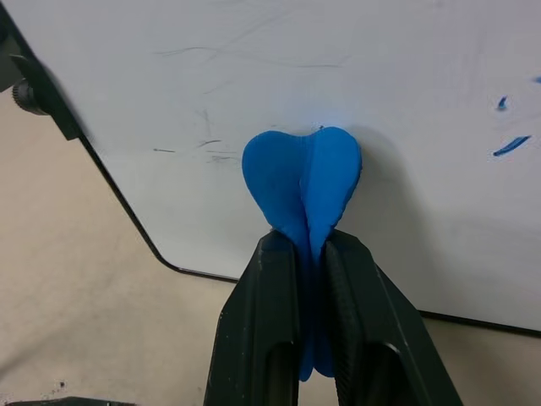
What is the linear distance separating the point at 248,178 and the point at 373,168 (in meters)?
0.041

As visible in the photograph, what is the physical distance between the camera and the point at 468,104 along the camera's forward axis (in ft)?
0.274

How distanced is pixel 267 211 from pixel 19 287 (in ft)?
0.721

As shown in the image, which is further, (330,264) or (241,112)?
(241,112)

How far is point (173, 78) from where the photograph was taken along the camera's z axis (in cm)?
10.3

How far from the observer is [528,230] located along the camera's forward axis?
102mm

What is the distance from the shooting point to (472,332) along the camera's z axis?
0.140 metres

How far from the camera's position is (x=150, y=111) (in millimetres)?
114

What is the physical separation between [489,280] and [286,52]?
10.9 cm

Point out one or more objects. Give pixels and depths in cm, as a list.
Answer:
- eraser [303,182]: 9.3 cm

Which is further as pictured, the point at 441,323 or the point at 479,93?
the point at 441,323

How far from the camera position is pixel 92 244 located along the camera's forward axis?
22.6 cm

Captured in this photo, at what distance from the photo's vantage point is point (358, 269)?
71 mm

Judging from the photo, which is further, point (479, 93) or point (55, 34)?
point (55, 34)

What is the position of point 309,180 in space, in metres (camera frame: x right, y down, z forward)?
(0.012, -0.006, 0.092)

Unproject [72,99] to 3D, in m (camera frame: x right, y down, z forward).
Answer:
(-0.071, -0.038, 0.121)

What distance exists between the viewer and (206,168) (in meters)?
0.124

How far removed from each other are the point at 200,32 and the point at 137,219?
107mm
